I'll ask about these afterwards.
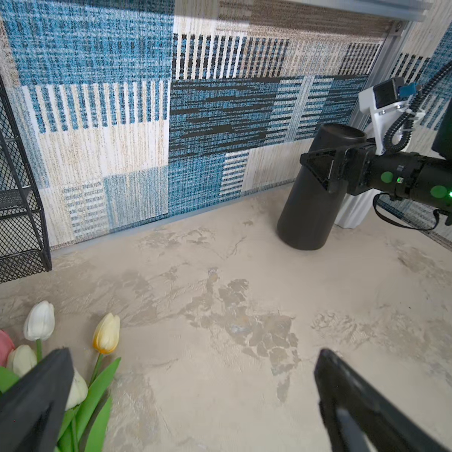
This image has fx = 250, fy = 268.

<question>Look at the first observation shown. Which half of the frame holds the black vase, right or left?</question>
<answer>right</answer>
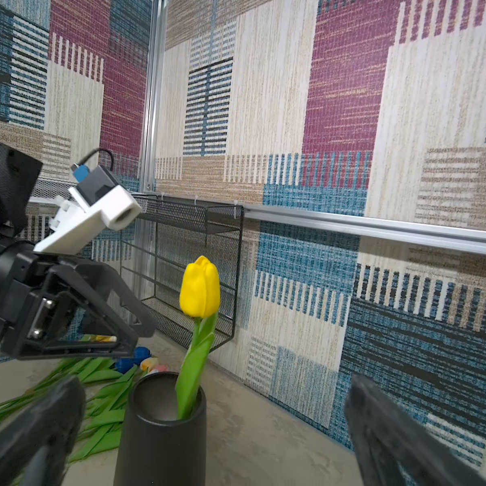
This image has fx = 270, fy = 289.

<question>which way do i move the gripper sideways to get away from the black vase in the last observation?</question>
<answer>right</answer>
